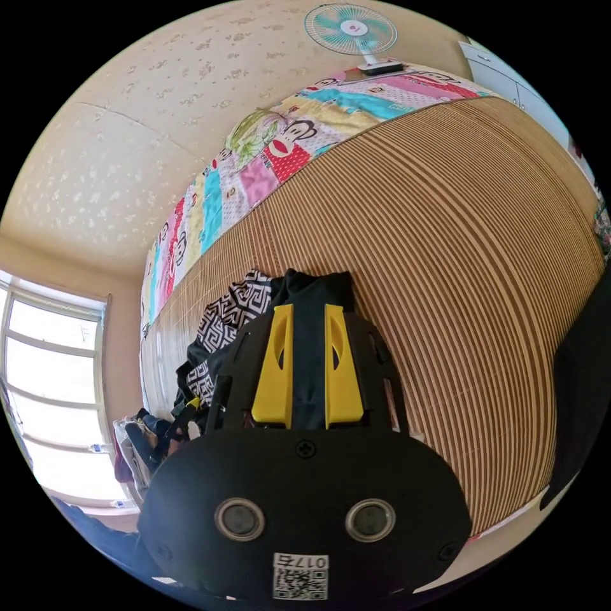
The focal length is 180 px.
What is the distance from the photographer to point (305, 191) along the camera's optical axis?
30.3 cm

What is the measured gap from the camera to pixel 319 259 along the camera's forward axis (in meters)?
0.26

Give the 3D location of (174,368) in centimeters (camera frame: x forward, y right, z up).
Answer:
(46.5, -41.5, -17.4)

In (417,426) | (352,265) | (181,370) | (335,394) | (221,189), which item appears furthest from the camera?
(221,189)

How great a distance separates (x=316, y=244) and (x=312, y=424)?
0.26 m

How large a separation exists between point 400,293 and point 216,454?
22.1 cm

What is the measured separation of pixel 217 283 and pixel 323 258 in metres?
0.27

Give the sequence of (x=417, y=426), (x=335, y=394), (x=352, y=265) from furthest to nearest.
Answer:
(x=352, y=265) > (x=417, y=426) > (x=335, y=394)

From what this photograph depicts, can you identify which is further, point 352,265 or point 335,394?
point 352,265

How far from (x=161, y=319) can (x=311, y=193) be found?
0.72 metres

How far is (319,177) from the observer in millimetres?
291

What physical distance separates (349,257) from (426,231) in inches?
4.39

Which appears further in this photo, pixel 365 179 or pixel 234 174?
pixel 234 174

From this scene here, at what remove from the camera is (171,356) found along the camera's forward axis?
19.30 inches

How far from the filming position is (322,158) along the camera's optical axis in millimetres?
298

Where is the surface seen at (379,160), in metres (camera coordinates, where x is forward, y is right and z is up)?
(0.232, 0.132, 0.271)

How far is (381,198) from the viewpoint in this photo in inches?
8.80

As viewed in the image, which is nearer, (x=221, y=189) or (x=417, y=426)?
(x=417, y=426)

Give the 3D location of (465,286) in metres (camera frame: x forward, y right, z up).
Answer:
(0.156, 0.185, 0.030)

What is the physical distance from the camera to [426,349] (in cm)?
17.1

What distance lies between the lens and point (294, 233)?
298mm

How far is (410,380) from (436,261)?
14.3 centimetres

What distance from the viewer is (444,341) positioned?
0.532ft
